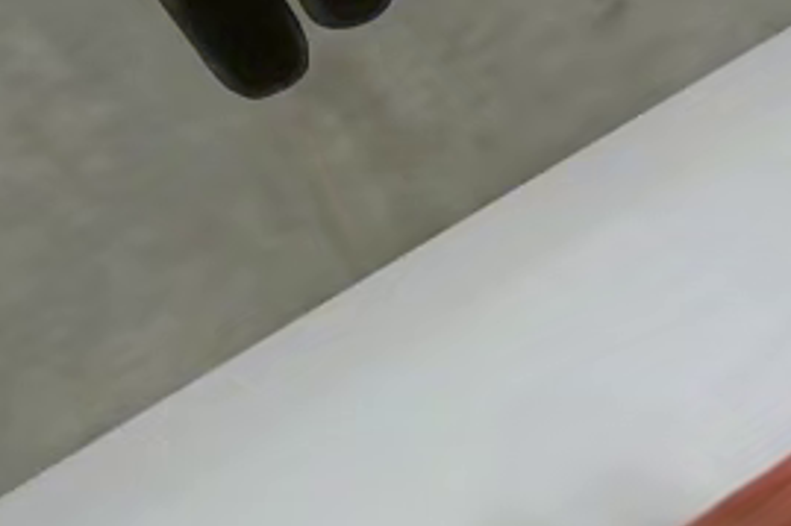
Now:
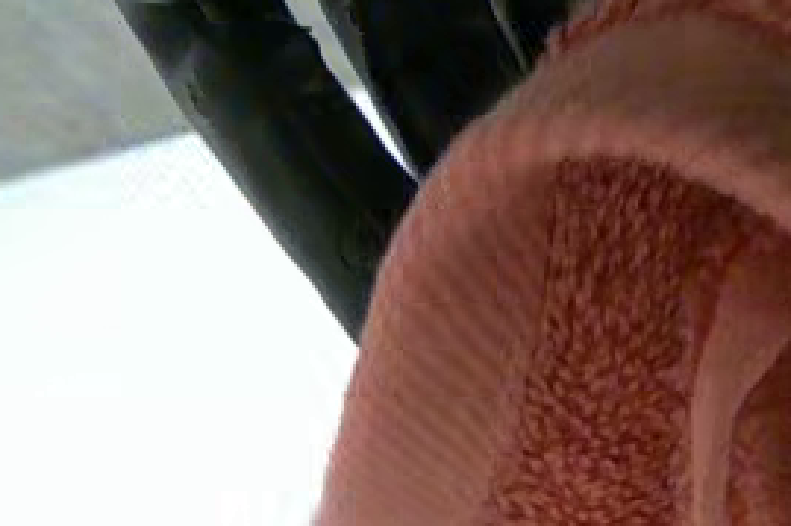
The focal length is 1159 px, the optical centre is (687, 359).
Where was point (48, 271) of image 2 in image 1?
out of view
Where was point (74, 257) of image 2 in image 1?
out of view
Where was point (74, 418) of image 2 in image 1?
out of view
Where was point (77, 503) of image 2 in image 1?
out of view
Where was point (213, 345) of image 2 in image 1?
out of view
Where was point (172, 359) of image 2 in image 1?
out of view
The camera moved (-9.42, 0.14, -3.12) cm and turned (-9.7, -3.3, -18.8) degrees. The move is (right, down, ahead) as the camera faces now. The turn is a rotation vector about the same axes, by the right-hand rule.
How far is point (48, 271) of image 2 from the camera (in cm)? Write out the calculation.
Match in image 1: out of view, so can't triangulate
Depth ≈ 49.2 cm
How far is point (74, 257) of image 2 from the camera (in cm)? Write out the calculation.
Match in image 1: out of view, so can't triangulate
Depth ≈ 49.9 cm
